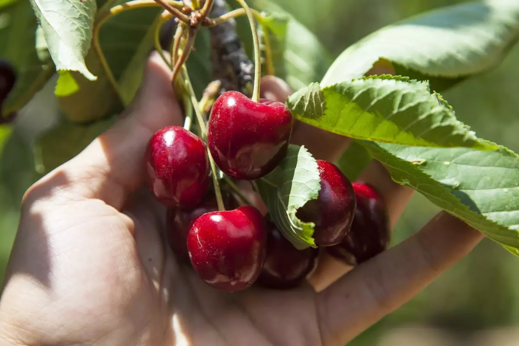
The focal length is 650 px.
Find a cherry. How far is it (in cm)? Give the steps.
Location: (248, 135)
Endpoints: (232, 91), (262, 176)
Size in the image = √((262 - 232)² + (176 - 91)²) = 90 px
Physical size ≈ 2.5 cm
Depth = focal length · physical size / size in the image = 650 · 2.5 / 90 = 18.1 cm
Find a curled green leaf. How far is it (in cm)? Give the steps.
Location: (292, 195)
Endpoints: (292, 145), (292, 244)
Size in the image = 244 - 145 = 99 px
Physical size ≈ 2.8 cm
Depth = focal length · physical size / size in the image = 650 · 2.8 / 99 = 18.4 cm
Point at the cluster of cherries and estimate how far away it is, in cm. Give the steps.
Location: (245, 226)
Endpoints: (145, 153), (376, 253)
Size in the image = √((376 - 145)² + (253 - 153)²) = 252 px
Physical size ≈ 7.4 cm
Depth = focal length · physical size / size in the image = 650 · 7.4 / 252 = 19.1 cm
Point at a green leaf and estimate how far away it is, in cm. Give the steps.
Location: (383, 112)
Endpoints: (290, 97), (495, 145)
Size in the image = √((495 - 290)² + (145 - 97)²) = 211 px
Physical size ≈ 5.5 cm
Depth = focal length · physical size / size in the image = 650 · 5.5 / 211 = 16.9 cm
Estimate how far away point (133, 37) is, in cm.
24.9
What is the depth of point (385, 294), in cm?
23.4
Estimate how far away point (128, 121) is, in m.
0.229
